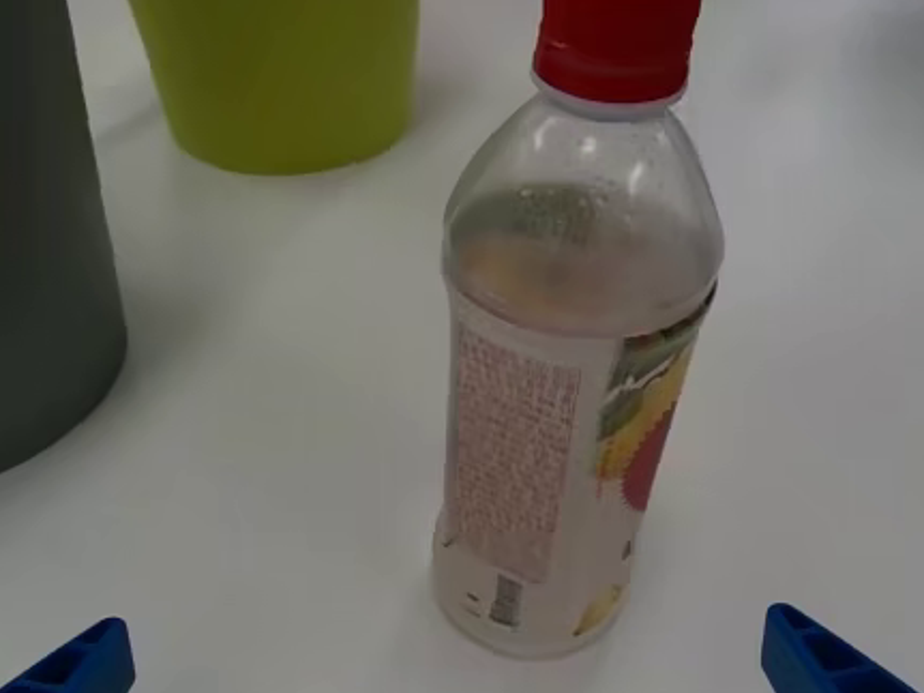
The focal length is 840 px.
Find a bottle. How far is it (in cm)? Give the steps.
Pixel: (582, 269)
Endpoints: (450, 292), (711, 300)
Size in the image = √((711 - 450)² + (300 - 292)²) = 261 px
True size ≈ 6.1 cm
Depth = focal length × true size / size in the image = 840 × 6.1 / 261 = 19.6 cm
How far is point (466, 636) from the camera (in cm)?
29.1
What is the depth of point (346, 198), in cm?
48.5
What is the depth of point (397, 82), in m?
0.504
